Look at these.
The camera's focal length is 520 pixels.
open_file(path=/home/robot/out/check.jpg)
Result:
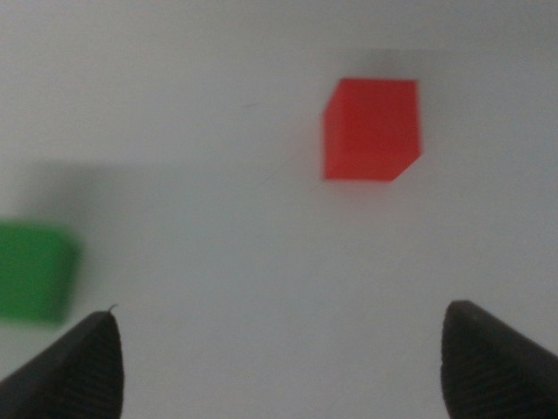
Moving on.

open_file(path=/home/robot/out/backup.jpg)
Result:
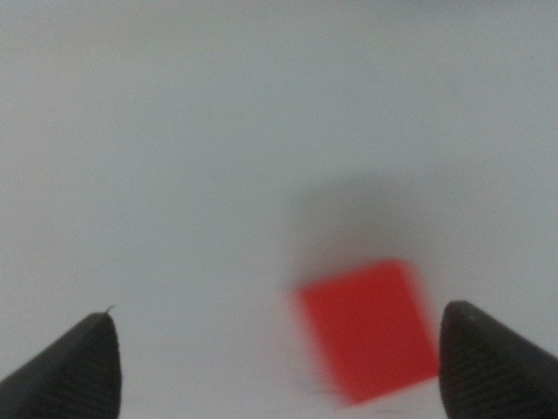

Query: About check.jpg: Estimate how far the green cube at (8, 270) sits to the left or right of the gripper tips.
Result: left by 14.0 cm
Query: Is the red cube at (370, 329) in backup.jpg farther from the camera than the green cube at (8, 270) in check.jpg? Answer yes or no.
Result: no
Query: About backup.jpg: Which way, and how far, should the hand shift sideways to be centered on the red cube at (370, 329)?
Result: right by 4.3 cm
